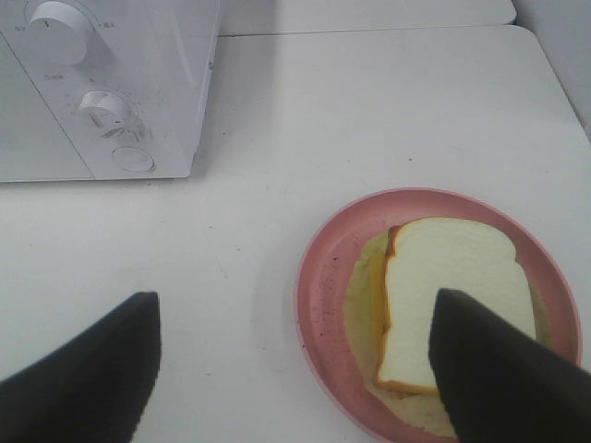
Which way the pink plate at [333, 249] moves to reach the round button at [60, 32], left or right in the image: left.
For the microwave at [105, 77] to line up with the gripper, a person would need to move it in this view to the right.
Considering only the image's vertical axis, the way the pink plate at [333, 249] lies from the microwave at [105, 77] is down.
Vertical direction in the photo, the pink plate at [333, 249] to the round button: up.
